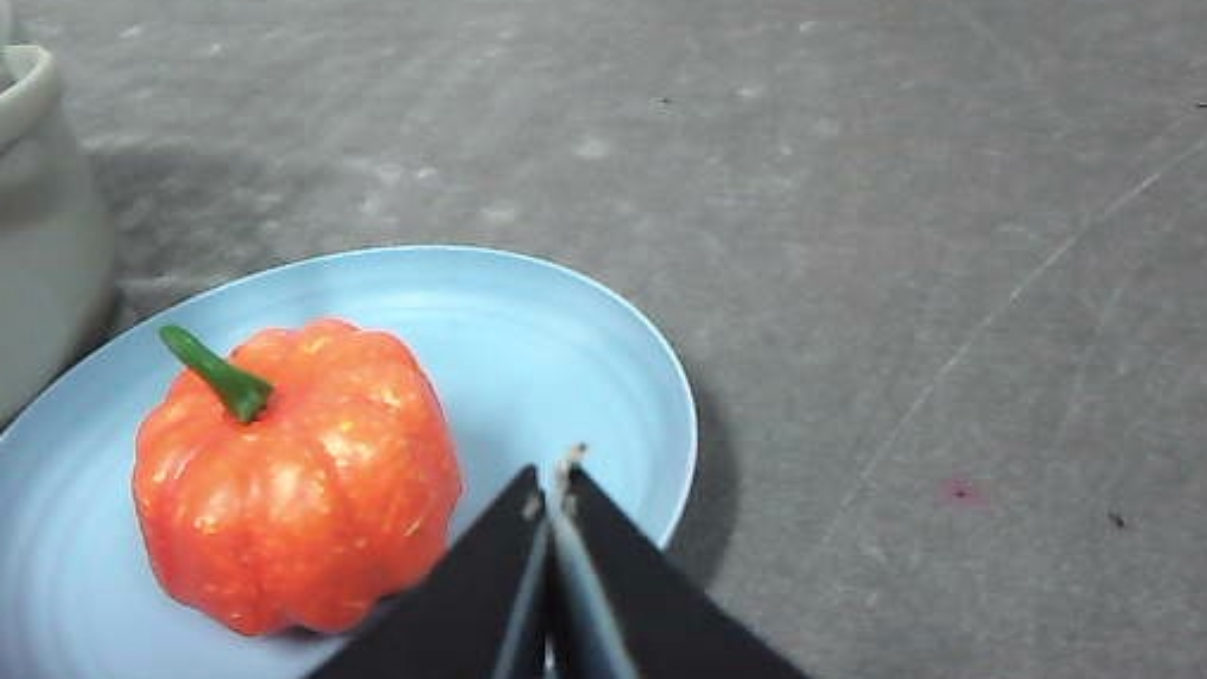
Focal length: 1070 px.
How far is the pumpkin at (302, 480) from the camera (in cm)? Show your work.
Physical size ≈ 7.4 cm
Opposite edges: (143, 533), (448, 432)
Size in pixels = √((448 − 143)² + (533 − 432)²) = 321 px
Distance = focal length × physical size / size in pixels = 1070 × 7.4 / 321 = 24.7 cm
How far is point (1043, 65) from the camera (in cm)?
49.1
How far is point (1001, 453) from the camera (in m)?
0.296
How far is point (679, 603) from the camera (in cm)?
9.3
